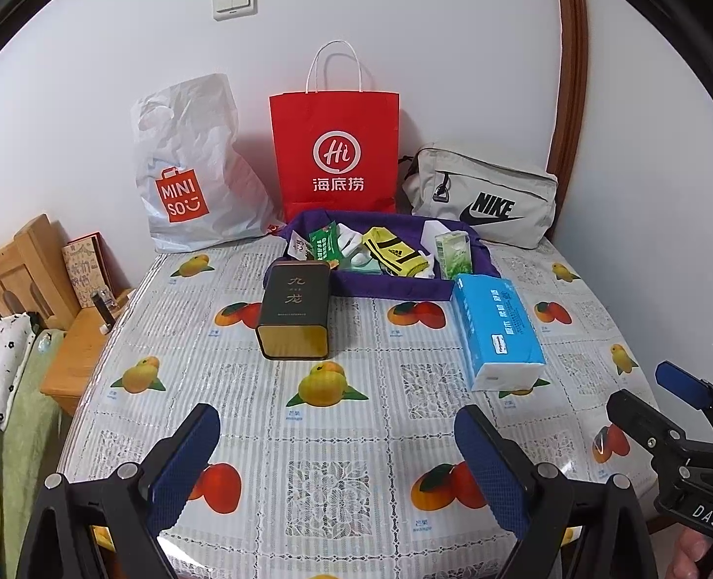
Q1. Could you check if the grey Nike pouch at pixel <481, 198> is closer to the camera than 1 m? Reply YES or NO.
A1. YES.

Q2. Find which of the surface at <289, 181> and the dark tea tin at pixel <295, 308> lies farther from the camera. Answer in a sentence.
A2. That would be the surface at <289, 181>.

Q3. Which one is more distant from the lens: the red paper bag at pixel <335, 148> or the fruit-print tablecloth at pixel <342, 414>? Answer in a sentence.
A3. The more distant is the red paper bag.

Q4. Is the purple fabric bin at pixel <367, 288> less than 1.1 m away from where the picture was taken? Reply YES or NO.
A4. YES.

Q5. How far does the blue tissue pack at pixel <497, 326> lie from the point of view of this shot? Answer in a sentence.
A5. The camera is 0.326 m from the blue tissue pack at pixel <497, 326>.

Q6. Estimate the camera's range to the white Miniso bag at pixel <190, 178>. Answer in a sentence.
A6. I'd say 0.418 m.

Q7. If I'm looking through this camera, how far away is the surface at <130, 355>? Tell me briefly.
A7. 0.335 m from the camera.

